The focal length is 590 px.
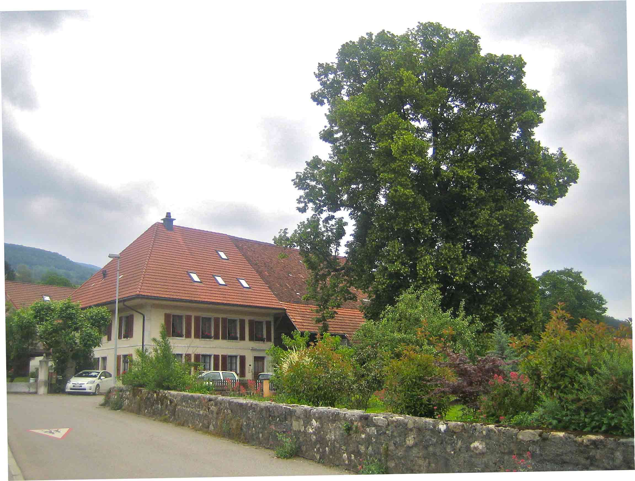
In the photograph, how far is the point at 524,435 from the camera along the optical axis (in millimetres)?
7672

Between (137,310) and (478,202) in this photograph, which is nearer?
(478,202)

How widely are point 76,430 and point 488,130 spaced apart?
57.3 feet

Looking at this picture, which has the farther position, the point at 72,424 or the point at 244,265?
the point at 244,265

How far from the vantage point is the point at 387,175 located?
21859 millimetres

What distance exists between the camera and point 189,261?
37.4m

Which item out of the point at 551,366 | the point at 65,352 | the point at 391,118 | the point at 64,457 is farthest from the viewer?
the point at 65,352

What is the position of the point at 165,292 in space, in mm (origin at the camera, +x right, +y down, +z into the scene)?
(-8576, 2957, 33156)

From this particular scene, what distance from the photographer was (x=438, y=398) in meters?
9.87

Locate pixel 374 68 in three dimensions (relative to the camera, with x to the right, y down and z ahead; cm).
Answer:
(250, -756, 2577)

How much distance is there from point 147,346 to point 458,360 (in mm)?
24859

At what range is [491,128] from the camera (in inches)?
898

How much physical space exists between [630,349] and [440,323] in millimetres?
10499

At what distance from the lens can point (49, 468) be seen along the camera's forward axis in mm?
10516

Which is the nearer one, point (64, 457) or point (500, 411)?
point (500, 411)

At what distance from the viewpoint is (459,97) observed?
966 inches

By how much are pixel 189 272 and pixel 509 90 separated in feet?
71.3

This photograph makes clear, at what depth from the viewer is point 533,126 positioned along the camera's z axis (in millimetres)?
23500

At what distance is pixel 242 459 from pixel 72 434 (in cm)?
602

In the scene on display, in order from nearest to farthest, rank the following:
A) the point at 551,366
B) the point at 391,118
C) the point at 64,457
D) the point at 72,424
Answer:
1. the point at 551,366
2. the point at 64,457
3. the point at 72,424
4. the point at 391,118

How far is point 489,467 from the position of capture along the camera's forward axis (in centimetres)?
802

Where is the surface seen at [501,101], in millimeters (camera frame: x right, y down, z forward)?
(7378, -5554, 23484)

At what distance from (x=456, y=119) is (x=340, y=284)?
8659 millimetres
